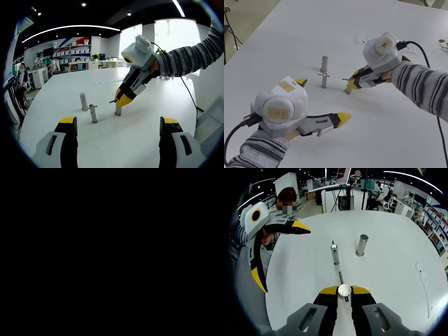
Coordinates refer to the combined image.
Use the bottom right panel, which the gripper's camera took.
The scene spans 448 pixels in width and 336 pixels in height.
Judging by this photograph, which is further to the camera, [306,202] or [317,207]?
[306,202]

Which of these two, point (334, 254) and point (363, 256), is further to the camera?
point (363, 256)

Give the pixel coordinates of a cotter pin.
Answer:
(340,277)

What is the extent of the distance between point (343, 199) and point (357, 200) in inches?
23.32

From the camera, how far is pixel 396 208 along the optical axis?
1940 millimetres

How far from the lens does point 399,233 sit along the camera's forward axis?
0.945 ft

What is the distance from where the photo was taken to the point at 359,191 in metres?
1.270

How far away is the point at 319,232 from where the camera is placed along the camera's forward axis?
0.280m

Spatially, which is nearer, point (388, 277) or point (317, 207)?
point (388, 277)

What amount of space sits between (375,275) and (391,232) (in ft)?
0.809

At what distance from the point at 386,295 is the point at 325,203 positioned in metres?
1.940

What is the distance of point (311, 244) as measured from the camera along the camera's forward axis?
0.799 ft

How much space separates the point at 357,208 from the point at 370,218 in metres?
1.608

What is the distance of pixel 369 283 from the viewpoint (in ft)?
0.534

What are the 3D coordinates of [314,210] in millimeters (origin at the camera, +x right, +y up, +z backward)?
(-956, 1558, -2231)

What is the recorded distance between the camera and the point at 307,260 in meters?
0.204

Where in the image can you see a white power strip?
(427, 283)

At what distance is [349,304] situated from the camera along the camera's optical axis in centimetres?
13.4

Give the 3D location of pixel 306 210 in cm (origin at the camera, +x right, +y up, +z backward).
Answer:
(-133.2, 166.7, -231.8)
